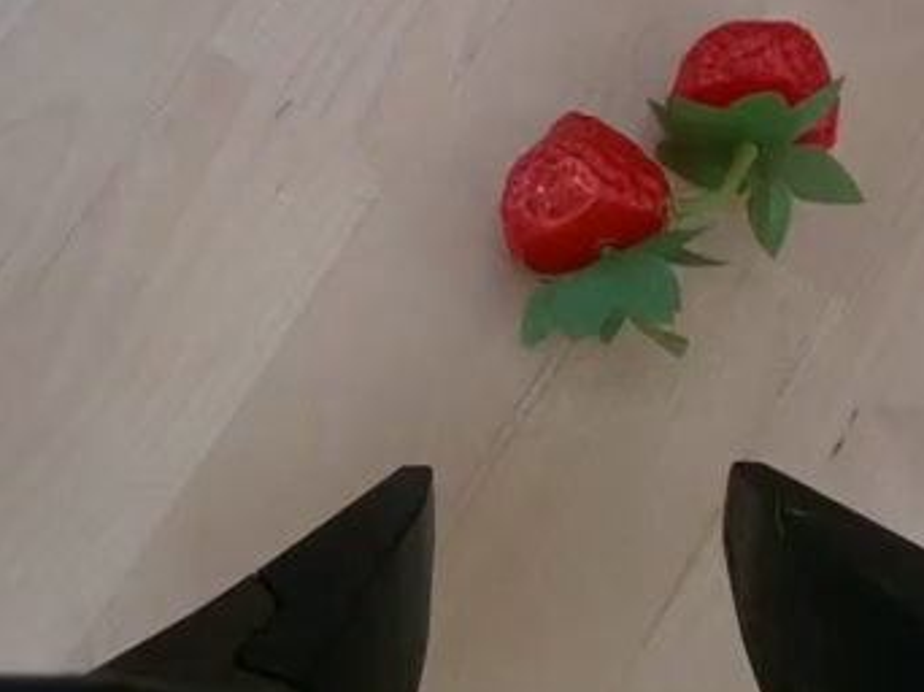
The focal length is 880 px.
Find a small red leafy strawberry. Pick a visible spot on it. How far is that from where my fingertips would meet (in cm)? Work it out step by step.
Where the fingertips would meet: at (558, 509), depth ≈ 11.0 cm
Small red leafy strawberry: at (749, 112), depth ≈ 15.4 cm
Forward = object depth − fingertip depth = 15.4 − 11.0 = 4.4 cm
Right of the fingertips ≈ 3.8 cm
Down from the fingertips ≈ -6.2 cm
Distance = √(forward² + right² + down²) = √(4.4² + 3.8² + (-6.2)²) = 8.5 cm
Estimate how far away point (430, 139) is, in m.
0.176
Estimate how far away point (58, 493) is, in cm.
16.6
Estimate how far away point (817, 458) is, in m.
0.178
